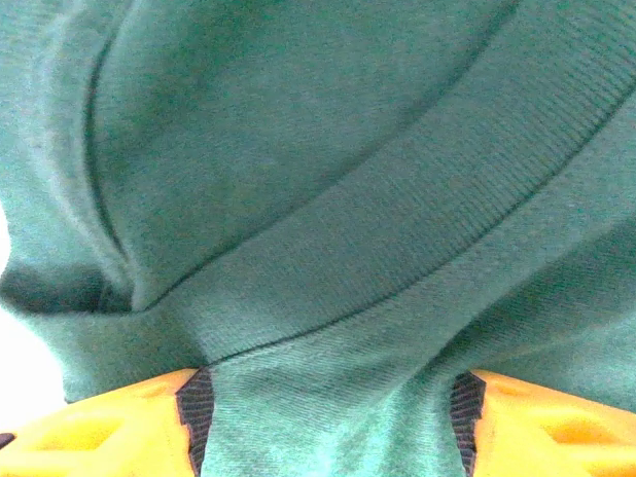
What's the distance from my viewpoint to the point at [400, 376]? 8.8 centimeters.
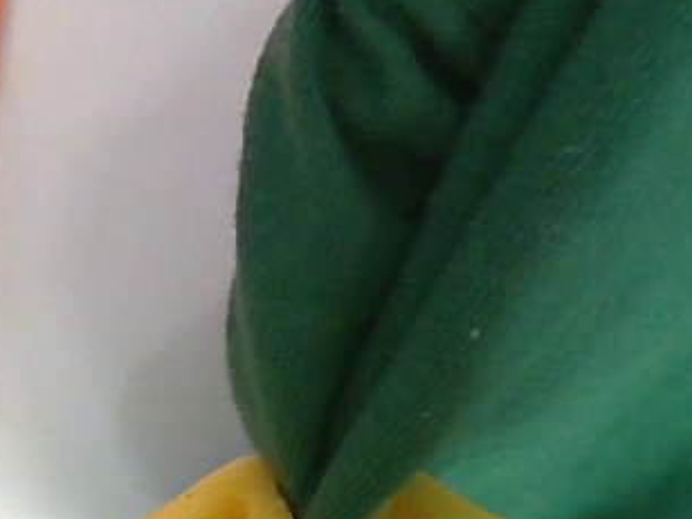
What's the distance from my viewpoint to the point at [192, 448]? 21.9 centimeters.
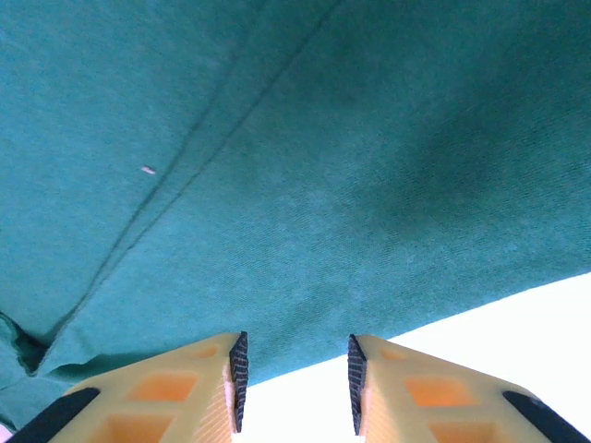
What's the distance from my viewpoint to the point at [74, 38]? 10.2 centimeters.
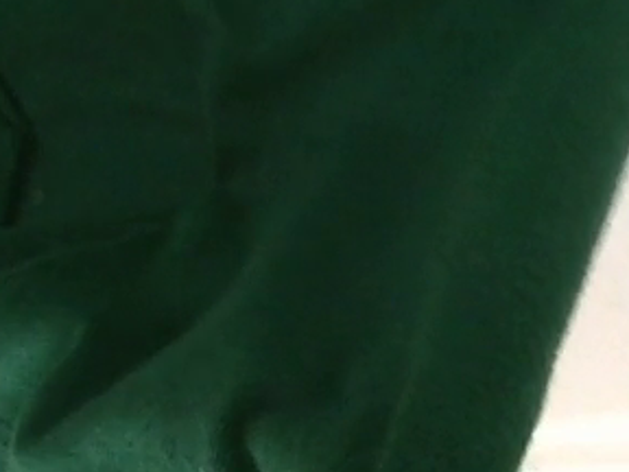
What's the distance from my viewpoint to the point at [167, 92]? 21.4 centimeters.
